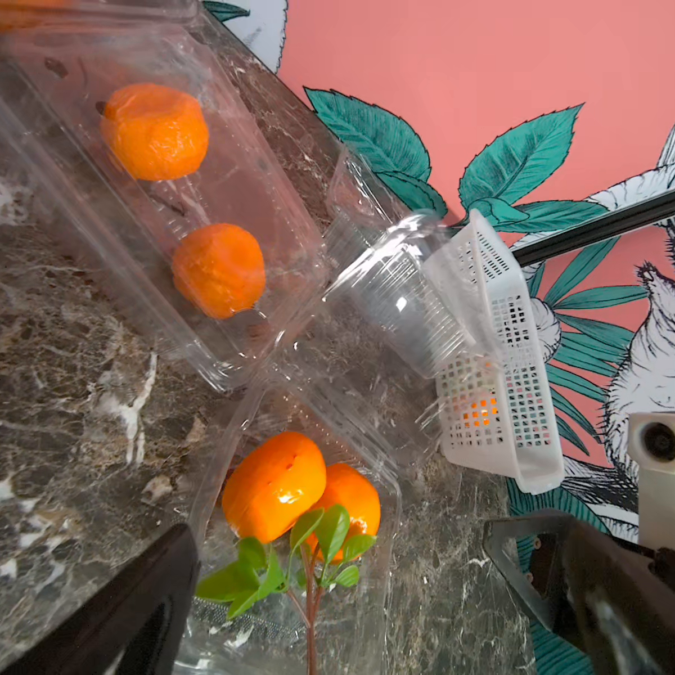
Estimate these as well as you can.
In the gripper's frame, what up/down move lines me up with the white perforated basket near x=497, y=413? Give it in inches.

You'd move 7.6 in down.

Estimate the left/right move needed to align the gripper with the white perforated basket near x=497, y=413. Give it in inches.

It comes to 5.5 in right.

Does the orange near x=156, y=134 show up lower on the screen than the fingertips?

No.

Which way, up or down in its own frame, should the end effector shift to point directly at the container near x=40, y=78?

Move the gripper up.

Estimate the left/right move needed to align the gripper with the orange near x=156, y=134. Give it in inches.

It comes to 4.8 in left.

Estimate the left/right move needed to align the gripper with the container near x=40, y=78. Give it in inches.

It comes to 7.5 in left.

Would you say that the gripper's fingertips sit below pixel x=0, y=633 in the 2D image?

No.

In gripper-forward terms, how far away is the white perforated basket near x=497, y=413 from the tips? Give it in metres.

Close to 0.286 m.

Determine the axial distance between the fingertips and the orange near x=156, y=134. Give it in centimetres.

That'd be 16.8 cm.

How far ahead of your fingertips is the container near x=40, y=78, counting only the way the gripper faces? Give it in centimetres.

Around 18.8 cm to go.

